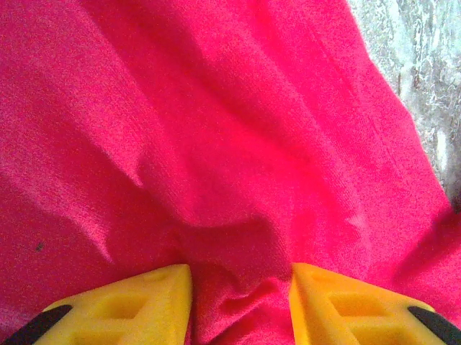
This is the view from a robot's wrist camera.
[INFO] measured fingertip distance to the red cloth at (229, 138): 5 cm.
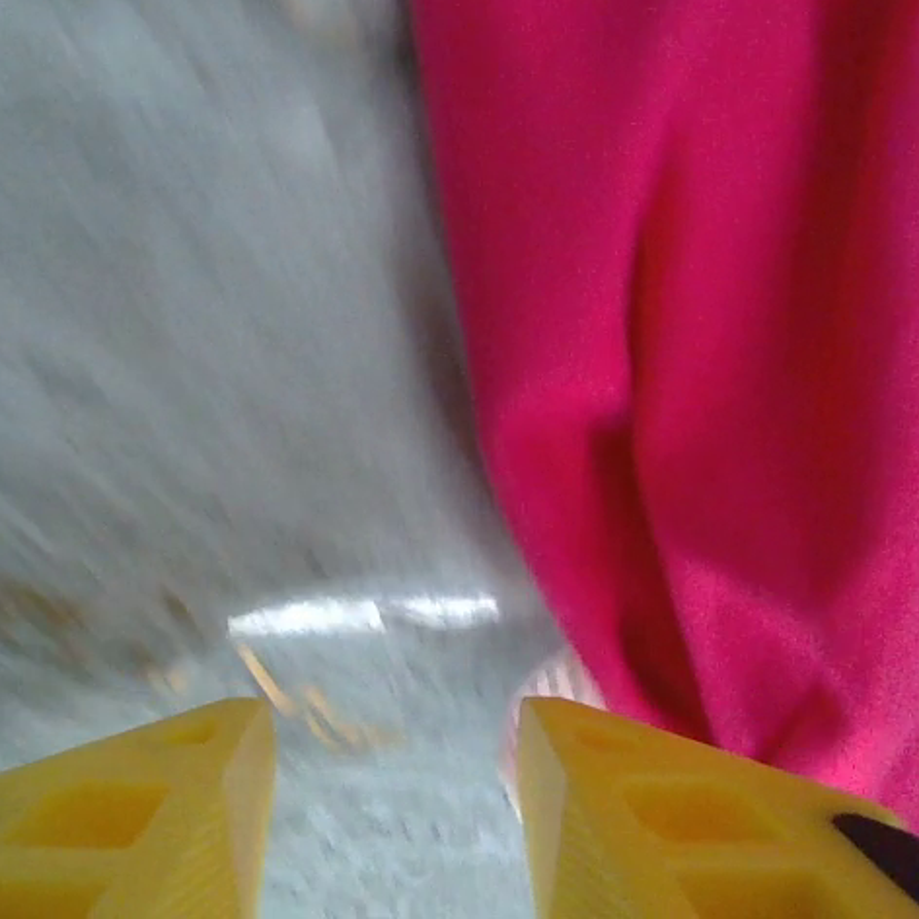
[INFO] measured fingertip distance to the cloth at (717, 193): 9 cm.
